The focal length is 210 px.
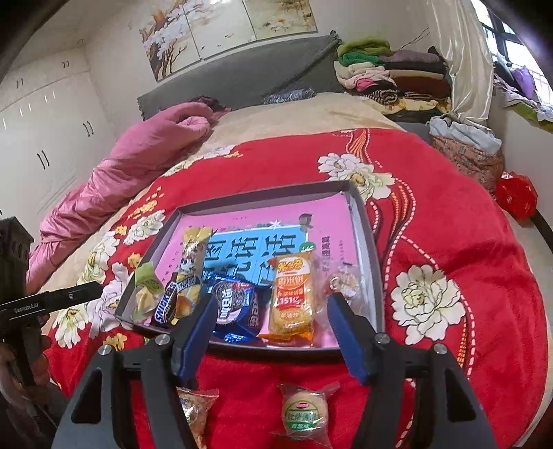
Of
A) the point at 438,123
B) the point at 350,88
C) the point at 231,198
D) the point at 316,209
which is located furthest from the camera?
the point at 350,88

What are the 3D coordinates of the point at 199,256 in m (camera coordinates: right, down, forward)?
(-0.083, 0.017, 0.226)

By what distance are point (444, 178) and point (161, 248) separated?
487mm

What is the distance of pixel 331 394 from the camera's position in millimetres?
127

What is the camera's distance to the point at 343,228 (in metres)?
0.25

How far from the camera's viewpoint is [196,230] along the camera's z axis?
0.793 feet

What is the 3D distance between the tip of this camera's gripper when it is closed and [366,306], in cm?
9.0

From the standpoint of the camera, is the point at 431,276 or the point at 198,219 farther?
the point at 198,219

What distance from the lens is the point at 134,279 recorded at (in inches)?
9.93

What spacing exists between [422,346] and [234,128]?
1.11 metres

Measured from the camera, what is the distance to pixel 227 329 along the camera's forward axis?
174 mm

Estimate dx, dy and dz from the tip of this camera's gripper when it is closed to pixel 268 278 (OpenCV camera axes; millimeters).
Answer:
(-8, 4, 102)

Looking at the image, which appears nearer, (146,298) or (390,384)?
(390,384)

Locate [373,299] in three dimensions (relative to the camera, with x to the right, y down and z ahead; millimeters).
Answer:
(87, 51, 167)

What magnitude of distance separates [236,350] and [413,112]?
1.68 meters

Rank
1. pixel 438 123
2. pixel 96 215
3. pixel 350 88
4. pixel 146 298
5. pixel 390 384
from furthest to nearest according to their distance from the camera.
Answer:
pixel 350 88, pixel 438 123, pixel 96 215, pixel 146 298, pixel 390 384

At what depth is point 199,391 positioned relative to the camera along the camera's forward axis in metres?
0.15

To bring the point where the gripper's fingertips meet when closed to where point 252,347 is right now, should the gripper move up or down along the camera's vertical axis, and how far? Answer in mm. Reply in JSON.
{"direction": "down", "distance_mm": 44}

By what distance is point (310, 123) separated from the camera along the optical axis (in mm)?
706

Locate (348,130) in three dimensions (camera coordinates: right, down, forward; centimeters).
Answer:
(21.9, -33.1, 53.9)

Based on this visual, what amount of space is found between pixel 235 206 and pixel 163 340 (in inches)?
11.24

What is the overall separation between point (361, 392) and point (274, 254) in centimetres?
17.9

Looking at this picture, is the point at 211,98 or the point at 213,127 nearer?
the point at 213,127

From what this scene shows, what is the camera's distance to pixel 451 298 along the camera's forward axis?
0.15 meters

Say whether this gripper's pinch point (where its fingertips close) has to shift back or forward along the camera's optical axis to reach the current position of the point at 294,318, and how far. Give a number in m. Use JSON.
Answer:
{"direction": "forward", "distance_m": 0.033}

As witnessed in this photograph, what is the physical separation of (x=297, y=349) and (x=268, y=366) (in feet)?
0.13

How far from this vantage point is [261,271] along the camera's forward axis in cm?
23.9
